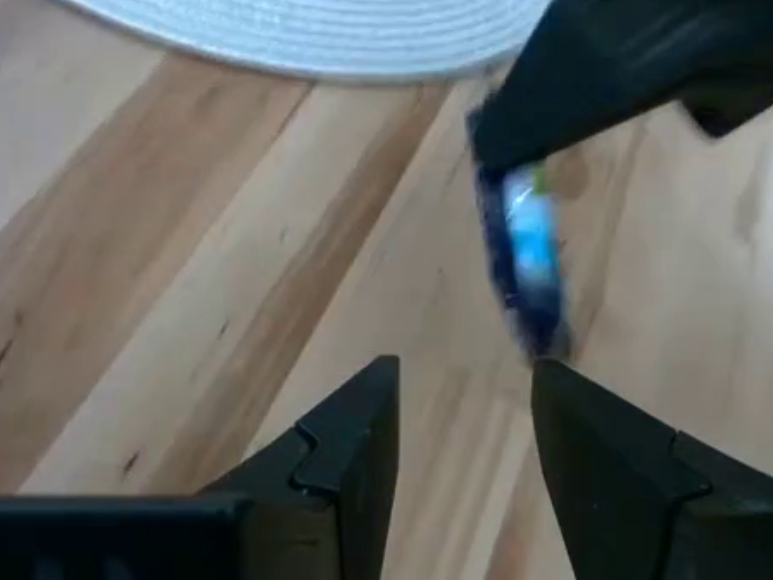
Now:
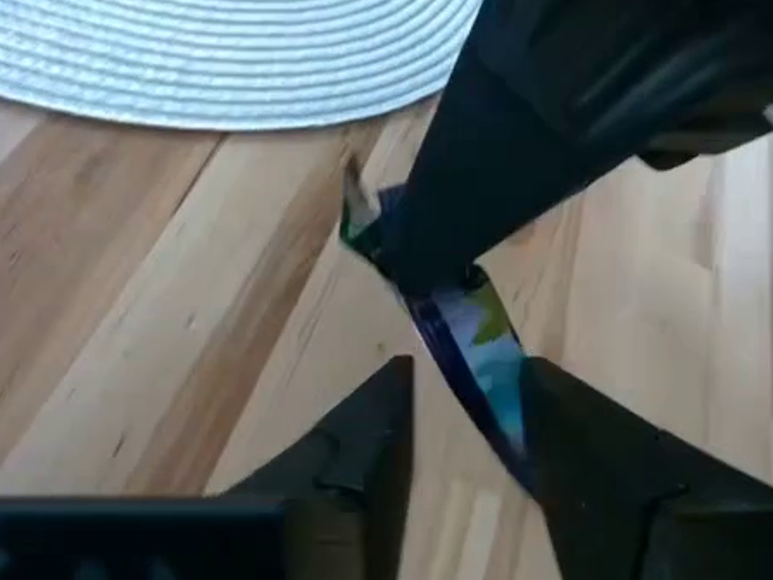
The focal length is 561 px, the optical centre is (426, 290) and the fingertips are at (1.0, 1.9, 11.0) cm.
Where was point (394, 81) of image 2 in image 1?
[467, 39]
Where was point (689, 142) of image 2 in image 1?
[718, 98]
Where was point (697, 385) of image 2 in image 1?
[726, 352]
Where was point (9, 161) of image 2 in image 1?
[140, 91]
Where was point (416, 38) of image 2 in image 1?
[488, 2]
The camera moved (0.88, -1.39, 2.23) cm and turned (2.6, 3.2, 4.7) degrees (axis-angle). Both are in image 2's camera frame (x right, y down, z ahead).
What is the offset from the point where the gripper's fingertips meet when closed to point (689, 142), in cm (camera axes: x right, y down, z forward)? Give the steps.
In image 1: (718, 98)
Lens distortion: small
Without the rotation = (718, 98) rotated by (-2.6, -3.2, -4.7) degrees = (661, 110)
Disparity in y = 110 - 142 = -32 px
Pixels from centre = 110 - 290 = -180 px
Depth = (focal length * move down - pixels from centre * move ahead) / disparity = (561 * (-1.39) - (-180) * 2.23) / (-32) = (-779.79 - (-401.4)) / (-32) = -378.39 / (-32) = 11.8 cm
Right of the camera = (x - centre x) * depth / focal length = (689 - 426) * 11.8 / 561 = 5.5 cm
Down from the camera = (y - centre y) * depth / focal length = (142 - 290) * 11.8 / 561 = -3.1 cm
From the fingertips = (right, down, depth) - fingertips = (5.5, -3.1, 11.8) - (1.0, 1.9, 11.0) = (4.5, -5.0, 0.8) cm
Would closing now pinch that exact spot? no
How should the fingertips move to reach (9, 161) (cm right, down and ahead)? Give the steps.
In image 1: (140, 91)
Lens distortion: small
Without the rotation = (140, 91) rotated by (-2.6, -3.2, -4.7) degrees = (89, 139)
Disparity in x = 89 - 9 = 80 px
Pixels from centre = 89 - 426 = -337 px
Depth = (focal length * move right - pixels from centre * move ahead) / disparity = (561 * 0.88 - (-337) * 2.23) / 80 = (493.68 - (-751.51)) / 80 = 1245.19 / 80 = 15.6 cm
Right of the camera: about -11.8 cm
Down from the camera: about -3.7 cm
From the fingertips = (right, down, depth) - fingertips = (-11.8, -3.7, 15.6) - (1.0, 1.9, 11.0) = (-12.8, -5.6, 4.6) cm
Would closing now pinch that exact spot? no
